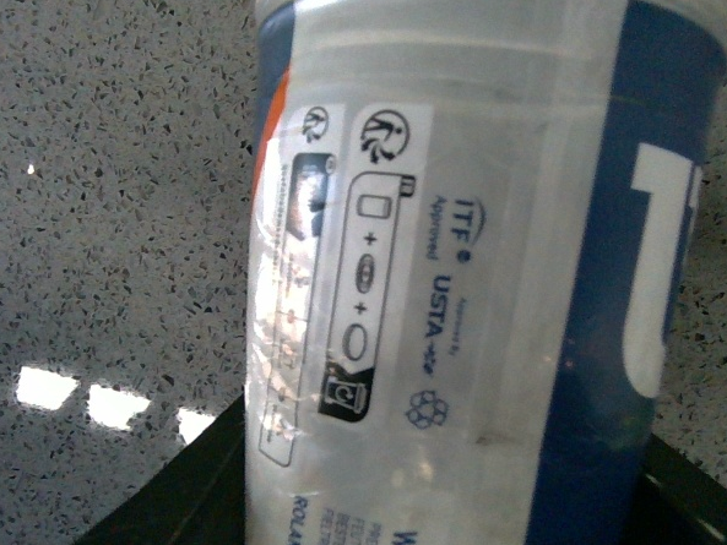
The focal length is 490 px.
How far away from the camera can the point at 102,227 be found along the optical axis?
147 mm

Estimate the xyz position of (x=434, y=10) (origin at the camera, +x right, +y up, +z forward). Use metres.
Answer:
(0.009, 0.032, 0.059)

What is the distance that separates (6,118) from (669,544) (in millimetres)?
194

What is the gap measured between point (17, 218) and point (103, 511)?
0.321ft

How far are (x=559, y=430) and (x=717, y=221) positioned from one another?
8.2cm

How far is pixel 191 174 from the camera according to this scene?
13.8 centimetres

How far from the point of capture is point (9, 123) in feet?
0.50

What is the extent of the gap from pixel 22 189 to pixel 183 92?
6.3 centimetres

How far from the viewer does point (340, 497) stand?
0.202 ft

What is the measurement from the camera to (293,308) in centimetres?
6.7

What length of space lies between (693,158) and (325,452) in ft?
0.20

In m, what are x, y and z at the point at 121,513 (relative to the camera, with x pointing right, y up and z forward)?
(-0.031, -0.031, 0.062)

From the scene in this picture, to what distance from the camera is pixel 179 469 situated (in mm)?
70

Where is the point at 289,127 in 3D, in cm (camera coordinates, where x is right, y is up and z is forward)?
(-1.0, 2.0, 6.8)

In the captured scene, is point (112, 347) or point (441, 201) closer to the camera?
point (441, 201)

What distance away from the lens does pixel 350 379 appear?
62 mm

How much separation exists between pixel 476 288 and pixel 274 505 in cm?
4.0

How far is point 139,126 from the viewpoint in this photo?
0.14 m

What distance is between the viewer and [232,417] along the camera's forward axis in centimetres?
8.2

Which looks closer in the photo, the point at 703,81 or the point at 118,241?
the point at 703,81

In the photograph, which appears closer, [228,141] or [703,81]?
[703,81]
